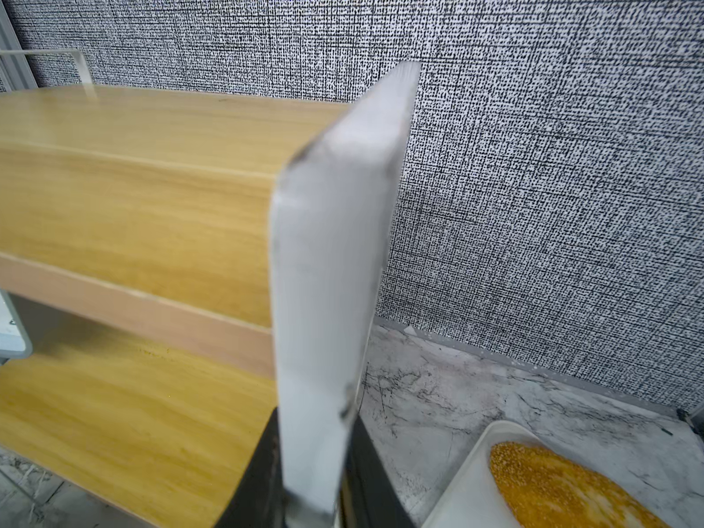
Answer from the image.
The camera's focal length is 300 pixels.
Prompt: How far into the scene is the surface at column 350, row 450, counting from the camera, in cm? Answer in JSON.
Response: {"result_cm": 7.6}

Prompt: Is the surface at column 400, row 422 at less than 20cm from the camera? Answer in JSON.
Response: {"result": false}

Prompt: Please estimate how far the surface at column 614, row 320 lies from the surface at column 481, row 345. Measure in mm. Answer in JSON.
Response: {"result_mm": 164}

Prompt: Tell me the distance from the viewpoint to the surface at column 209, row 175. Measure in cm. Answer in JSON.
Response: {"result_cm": 9.5}

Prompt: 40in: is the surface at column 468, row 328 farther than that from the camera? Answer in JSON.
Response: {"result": false}

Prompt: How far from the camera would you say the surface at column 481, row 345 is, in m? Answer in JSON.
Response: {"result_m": 0.514}

